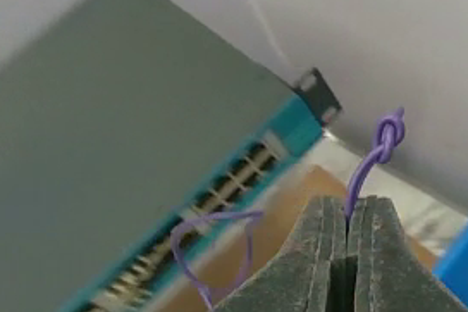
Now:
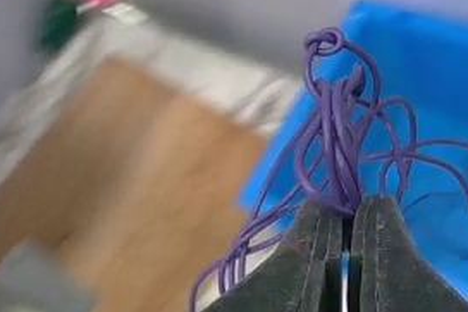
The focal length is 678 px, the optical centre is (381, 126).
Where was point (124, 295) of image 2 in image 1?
out of view
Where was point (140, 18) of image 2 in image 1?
[339, 140]
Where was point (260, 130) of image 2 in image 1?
[425, 243]
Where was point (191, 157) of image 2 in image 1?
hidden
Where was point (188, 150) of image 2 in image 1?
hidden
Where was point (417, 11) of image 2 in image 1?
out of view
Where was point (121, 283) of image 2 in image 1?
out of view
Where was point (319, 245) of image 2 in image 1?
on the gripper
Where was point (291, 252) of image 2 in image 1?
on the gripper
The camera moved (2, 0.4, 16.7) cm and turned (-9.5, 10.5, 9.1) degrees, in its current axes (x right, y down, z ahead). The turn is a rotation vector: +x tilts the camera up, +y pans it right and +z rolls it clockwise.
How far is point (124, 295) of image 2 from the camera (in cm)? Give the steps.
In image 1: out of view, so can't triangulate
Estimated depth ≈ 48.5 cm
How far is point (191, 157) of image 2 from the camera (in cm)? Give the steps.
In image 1: hidden, so can't triangulate
Estimated depth ≈ 52.7 cm
